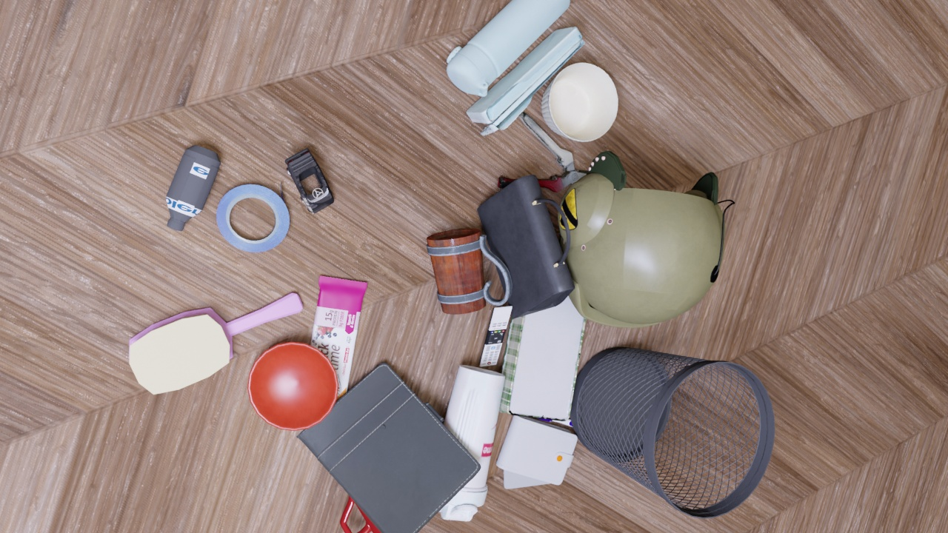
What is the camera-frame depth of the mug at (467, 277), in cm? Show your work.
Opposite edges: (457, 229), (475, 311)
Actual span across the view ≈ 12.2 cm
Apparent span = √((475 - 457)² + (311 - 229)²) = 84 px
Focal length ≈ 680 px
Depth = focal length · actual span / apparent span = 680 · 12.2 / 84 = 98.8 cm
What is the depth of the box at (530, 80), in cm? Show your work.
Opposite edges: (477, 123), (579, 31)
Actual span across the view ≈ 20.2 cm
Apparent span = √((579 - 477)² + (123 - 31)²) = 137 px
Depth = focal length · actual span / apparent span = 680 · 20.2 / 137 = 100.3 cm
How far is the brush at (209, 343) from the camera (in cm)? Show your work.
Opposite edges: (131, 370), (301, 302)
Actual span across the view ≈ 24.4 cm
Apparent span = √((301 - 131)² + (370 - 302)²) = 183 px
Depth = focal length · actual span / apparent span = 680 · 24.4 / 183 = 90.7 cm
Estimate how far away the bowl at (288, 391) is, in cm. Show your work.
Opposite edges: (248, 386), (338, 386)
Actual span across the view ≈ 12.4 cm
Apparent span = 338 - 248 = 90 px
Depth = focal length · actual span / apparent span = 680 · 12.4 / 90 = 93.7 cm
